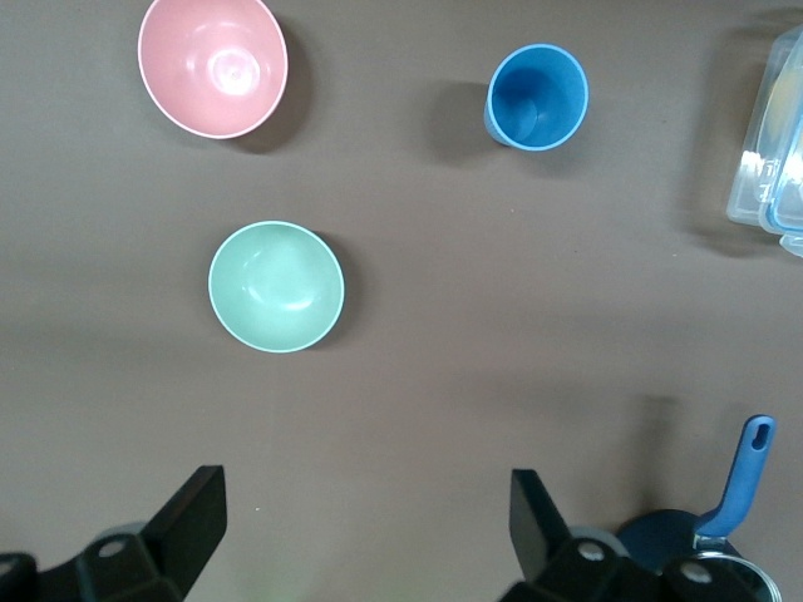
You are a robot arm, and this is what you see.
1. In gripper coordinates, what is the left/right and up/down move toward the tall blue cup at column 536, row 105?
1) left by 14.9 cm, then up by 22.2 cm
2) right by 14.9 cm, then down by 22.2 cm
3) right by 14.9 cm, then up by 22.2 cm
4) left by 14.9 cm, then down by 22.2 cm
3)
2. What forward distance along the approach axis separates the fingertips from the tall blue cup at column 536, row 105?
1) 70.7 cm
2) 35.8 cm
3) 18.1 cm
2)
